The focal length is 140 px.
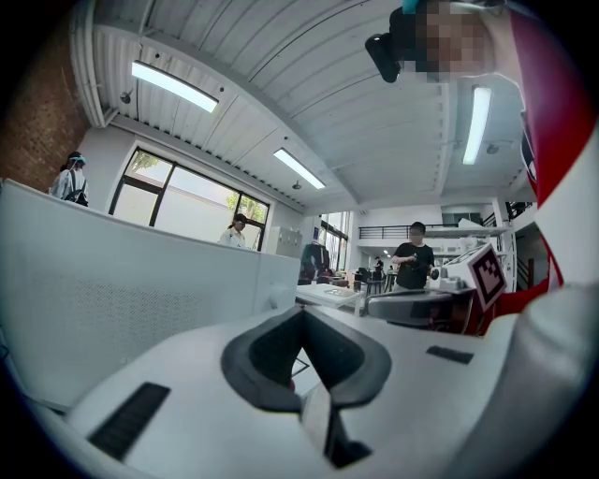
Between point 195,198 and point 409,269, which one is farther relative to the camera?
point 195,198

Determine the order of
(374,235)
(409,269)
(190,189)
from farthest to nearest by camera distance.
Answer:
(374,235)
(190,189)
(409,269)

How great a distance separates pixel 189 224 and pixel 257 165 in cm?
186.4

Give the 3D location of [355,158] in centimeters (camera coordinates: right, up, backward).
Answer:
(93.5, 136.7, -213.1)

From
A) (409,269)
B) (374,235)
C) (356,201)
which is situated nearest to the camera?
(409,269)

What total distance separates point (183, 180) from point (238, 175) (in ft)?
3.814

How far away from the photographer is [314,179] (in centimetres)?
235.5

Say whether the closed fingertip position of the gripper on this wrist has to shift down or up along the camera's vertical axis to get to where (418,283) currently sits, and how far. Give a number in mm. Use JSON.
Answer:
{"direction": "down", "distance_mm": 496}

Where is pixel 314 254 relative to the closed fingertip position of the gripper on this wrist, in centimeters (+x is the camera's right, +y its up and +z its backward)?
(45.4, -44.1, -431.6)

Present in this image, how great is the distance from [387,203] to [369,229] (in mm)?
2039

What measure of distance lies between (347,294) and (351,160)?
84.51 inches

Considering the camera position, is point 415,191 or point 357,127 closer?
point 357,127

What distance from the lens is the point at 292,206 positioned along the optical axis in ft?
13.720

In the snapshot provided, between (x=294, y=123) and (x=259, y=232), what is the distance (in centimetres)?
276.5

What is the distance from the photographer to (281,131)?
5.900 ft

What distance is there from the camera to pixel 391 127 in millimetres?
1384

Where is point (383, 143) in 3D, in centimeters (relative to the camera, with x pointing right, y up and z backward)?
(123.2, 141.5, -168.8)

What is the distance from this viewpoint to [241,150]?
2.241 m

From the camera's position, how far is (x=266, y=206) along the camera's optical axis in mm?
3882

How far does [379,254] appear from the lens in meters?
5.167

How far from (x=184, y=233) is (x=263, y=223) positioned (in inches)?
77.66

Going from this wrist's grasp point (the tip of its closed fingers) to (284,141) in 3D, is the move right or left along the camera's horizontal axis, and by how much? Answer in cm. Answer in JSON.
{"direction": "left", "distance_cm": 26.9}

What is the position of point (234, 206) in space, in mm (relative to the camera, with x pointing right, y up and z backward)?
(-1580, 774, -3159)

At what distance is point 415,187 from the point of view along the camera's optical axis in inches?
98.18

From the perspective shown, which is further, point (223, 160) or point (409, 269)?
point (223, 160)

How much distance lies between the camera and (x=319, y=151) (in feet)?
6.673

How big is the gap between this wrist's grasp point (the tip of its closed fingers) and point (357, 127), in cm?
223.2
